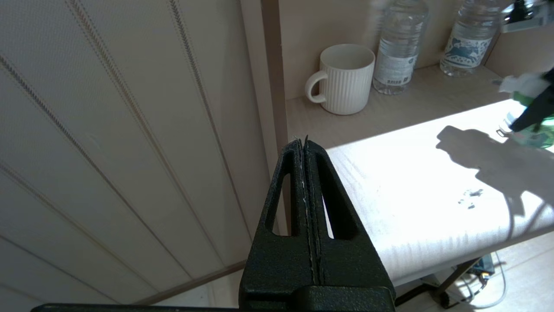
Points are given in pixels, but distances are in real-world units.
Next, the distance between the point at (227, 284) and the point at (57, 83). Approximately 74.1 centimetres.
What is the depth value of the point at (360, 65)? 46.2 centimetres, roughly.
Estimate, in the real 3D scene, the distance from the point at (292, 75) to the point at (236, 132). Around 15.8 centimetres.
